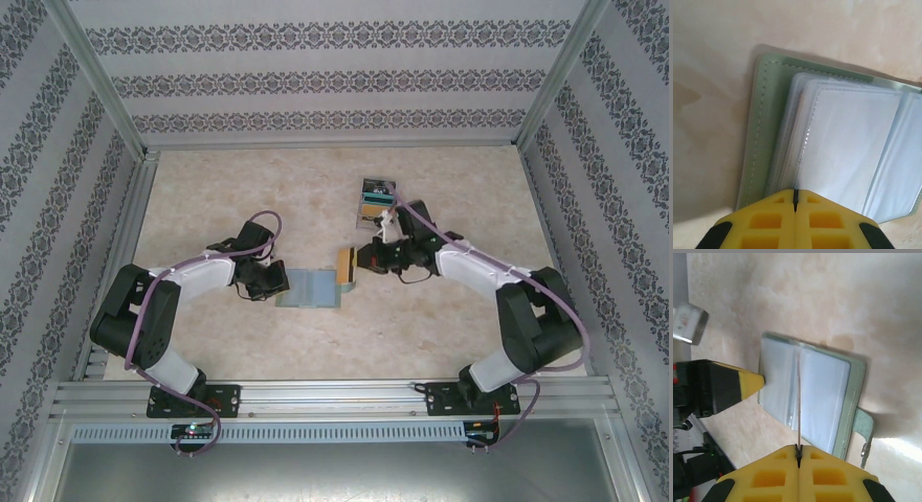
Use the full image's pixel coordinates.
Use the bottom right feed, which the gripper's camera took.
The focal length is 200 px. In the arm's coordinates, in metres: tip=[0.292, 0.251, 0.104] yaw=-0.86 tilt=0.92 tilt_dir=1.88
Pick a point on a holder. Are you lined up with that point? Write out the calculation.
Holder: pixel (824, 388)
Going straight down, the gripper lands at: (895, 416)
Error right in the picture ≈ -0.065 m
Error up in the picture ≈ 0.014 m
Picture right, in the arm's axes = (cos(yaw), sin(yaw)) = (cos(-0.86), sin(-0.86)) = (0.652, -0.758)
Picture up, in the arm's axes = (-sin(yaw), cos(yaw)) = (0.758, 0.652)
Move = error right × picture right + error up × picture up = -0.065 × (0.652, -0.758) + 0.014 × (0.758, 0.652) = (-0.032, 0.058) m
New position = tip + move = (0.292, 0.251) + (-0.032, 0.058) = (0.260, 0.309) m
Length of the move = √((-0.032)² + 0.058²) = 0.066 m
Lined up (within 0.02 m)? 0.066 ≥ 0.02, so no
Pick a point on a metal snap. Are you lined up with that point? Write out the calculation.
Metal snap: pixel (864, 450)
Going straight down, the gripper lands at: (895, 416)
Error right in the picture ≈ -0.024 m
Error up in the picture ≈ -0.037 m
Picture right, in the arm's axes = (cos(yaw), sin(yaw)) = (cos(-0.86), sin(-0.86)) = (0.652, -0.758)
Picture up, in the arm's axes = (-sin(yaw), cos(yaw)) = (0.758, 0.652)
Move = error right × picture right + error up × picture up = -0.024 × (0.652, -0.758) + (-0.037) × (0.758, 0.652) = (-0.044, -0.006) m
New position = tip + move = (0.292, 0.251) + (-0.044, -0.006) = (0.248, 0.245) m
Length of the move = √((-0.044)² + (-0.006)²) = 0.044 m
Lined up (within 0.02 m)? 0.044 ≥ 0.02, so no
